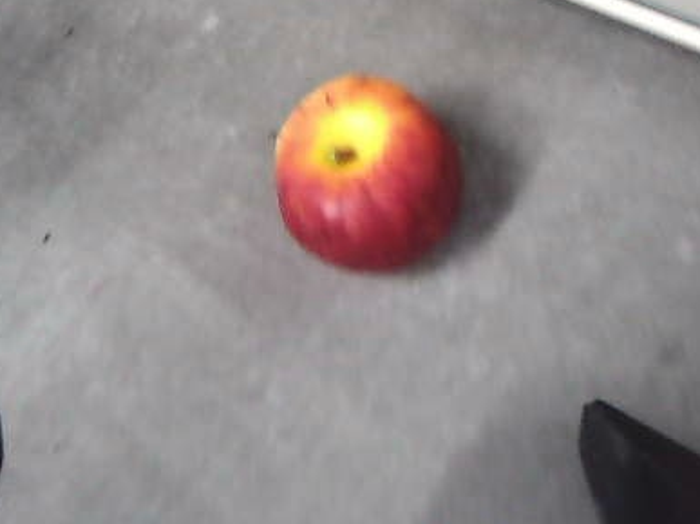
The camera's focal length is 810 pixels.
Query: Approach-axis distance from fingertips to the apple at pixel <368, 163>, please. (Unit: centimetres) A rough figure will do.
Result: 18
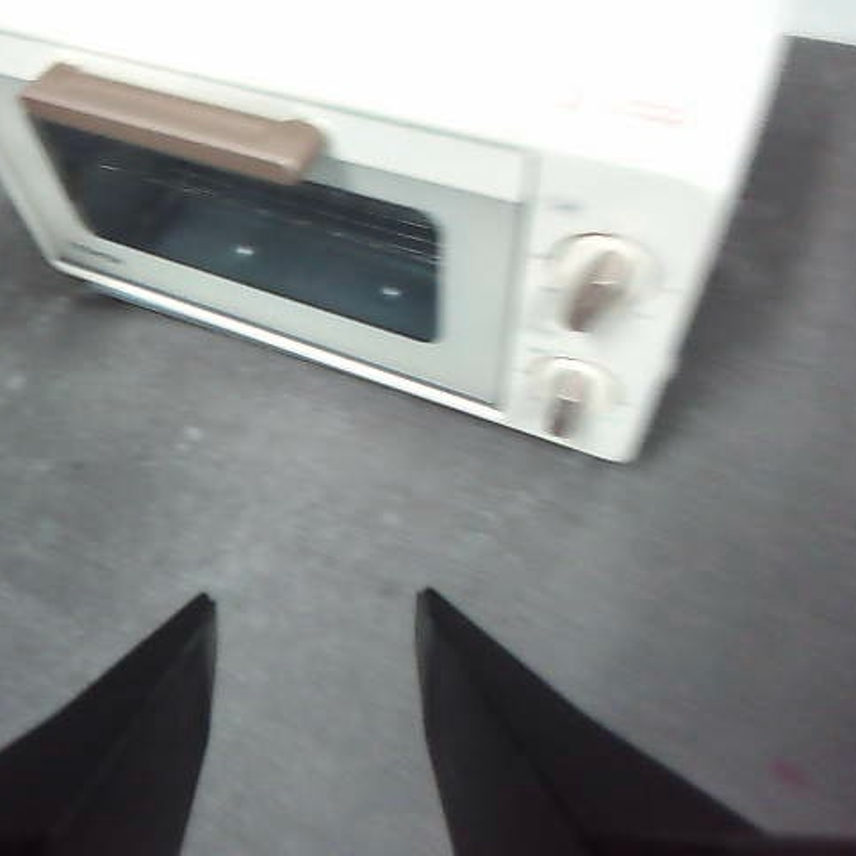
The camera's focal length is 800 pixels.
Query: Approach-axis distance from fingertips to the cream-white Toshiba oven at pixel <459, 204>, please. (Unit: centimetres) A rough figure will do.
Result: 22
